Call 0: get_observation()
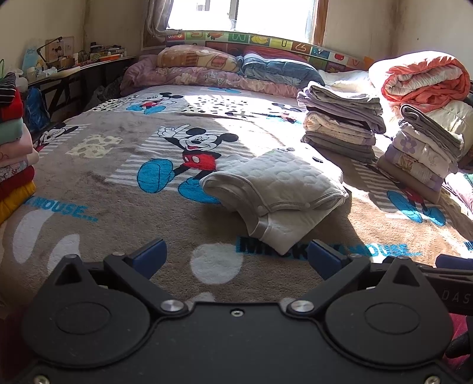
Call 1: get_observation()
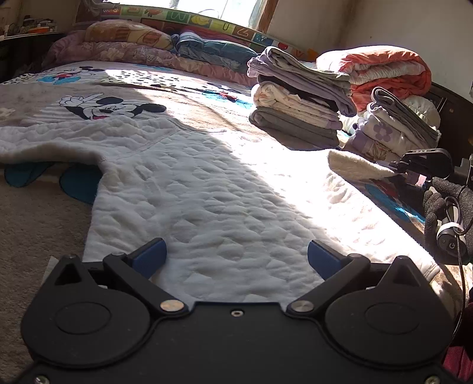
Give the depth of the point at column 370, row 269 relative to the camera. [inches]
3.1 in
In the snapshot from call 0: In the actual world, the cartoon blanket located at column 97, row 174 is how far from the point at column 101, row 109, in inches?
24.8 in
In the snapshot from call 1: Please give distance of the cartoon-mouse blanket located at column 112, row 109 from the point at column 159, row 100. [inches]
5.4 in
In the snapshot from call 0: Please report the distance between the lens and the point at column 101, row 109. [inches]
32.5 in
